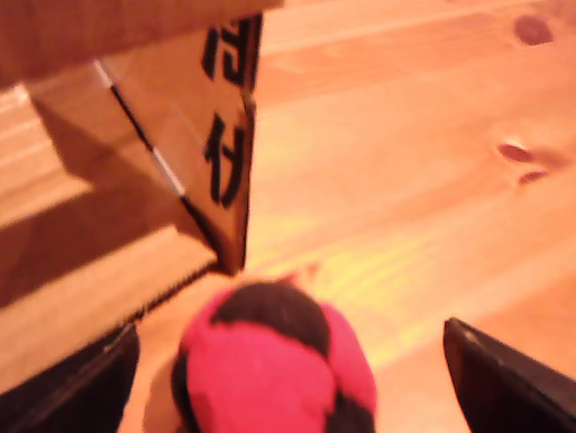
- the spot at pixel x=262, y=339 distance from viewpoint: 4.7 inches
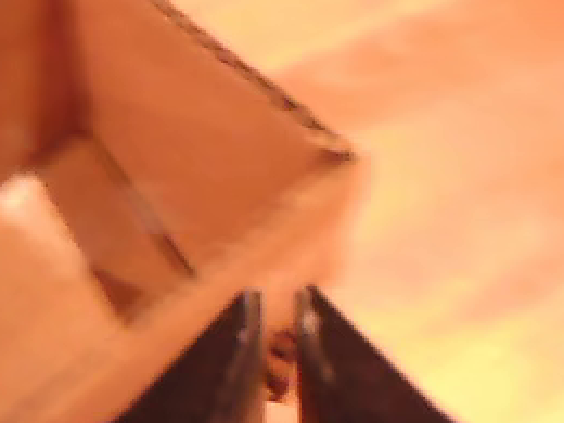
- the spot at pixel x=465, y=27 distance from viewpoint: 17.6 inches
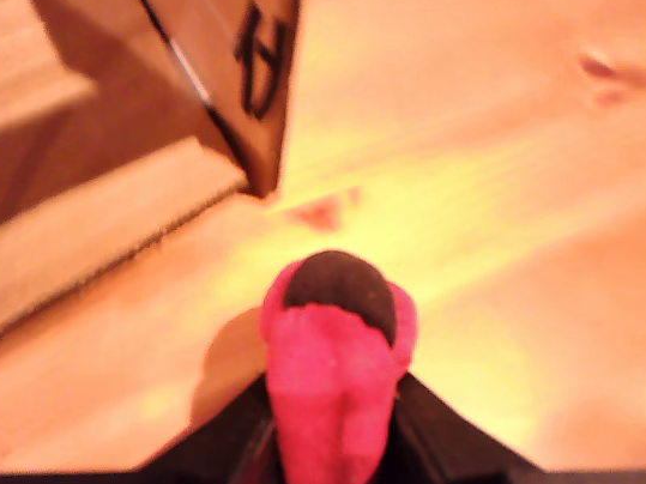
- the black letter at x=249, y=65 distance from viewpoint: 5.6 inches
